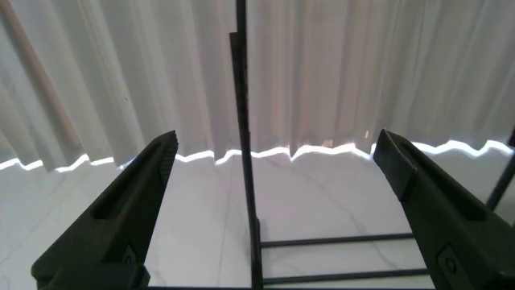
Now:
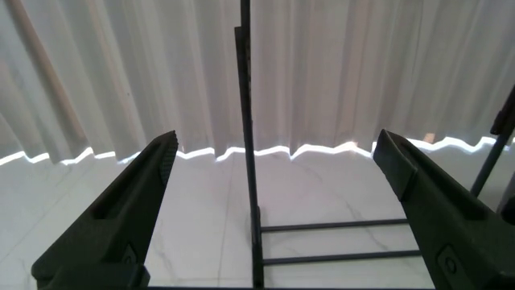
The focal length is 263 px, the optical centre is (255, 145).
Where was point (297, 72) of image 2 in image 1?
[299, 77]
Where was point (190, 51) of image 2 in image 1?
[187, 56]
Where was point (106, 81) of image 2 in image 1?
[101, 87]
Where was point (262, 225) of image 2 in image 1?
[262, 239]
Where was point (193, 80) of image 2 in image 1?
[191, 86]
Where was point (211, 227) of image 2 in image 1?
[208, 241]
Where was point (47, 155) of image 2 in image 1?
[40, 163]
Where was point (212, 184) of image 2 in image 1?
[211, 193]
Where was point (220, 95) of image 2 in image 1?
[219, 101]
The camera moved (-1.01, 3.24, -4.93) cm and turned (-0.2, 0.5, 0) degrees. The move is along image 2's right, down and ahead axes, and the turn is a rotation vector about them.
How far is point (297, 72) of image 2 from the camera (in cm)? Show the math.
In image 1: (299, 77)
Lens distortion: small
Corrected for the turn = (299, 77) rotated by (0.2, -0.5, 0) degrees = (297, 76)
Shift in y = 76 − 72 = 4 px, too small to triangulate
Depth ≈ 117.4 cm
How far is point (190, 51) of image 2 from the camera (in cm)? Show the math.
In image 1: (187, 56)
Lens distortion: small
Corrected for the turn = (187, 56) rotated by (0.2, -0.5, 0) degrees = (184, 55)
Shift in x = 184 − 190 = -6 px, too small to triangulate
Depth ≈ 113.3 cm
